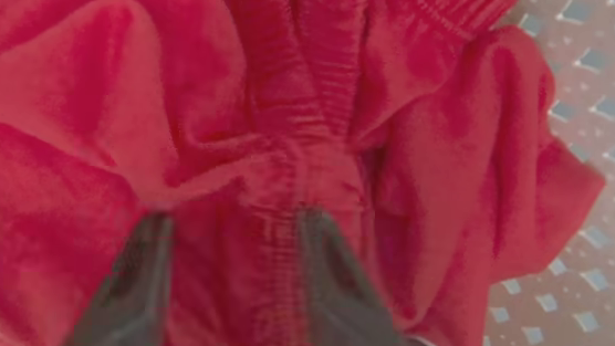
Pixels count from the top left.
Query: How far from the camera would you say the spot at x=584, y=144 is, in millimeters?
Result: 163 mm
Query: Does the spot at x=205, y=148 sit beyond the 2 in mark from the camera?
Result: Yep
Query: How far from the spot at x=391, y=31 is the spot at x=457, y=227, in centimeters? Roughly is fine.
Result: 5 cm
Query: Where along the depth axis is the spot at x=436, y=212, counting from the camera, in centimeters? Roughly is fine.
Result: 15 cm
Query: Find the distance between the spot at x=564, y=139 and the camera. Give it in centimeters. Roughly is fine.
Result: 17 cm
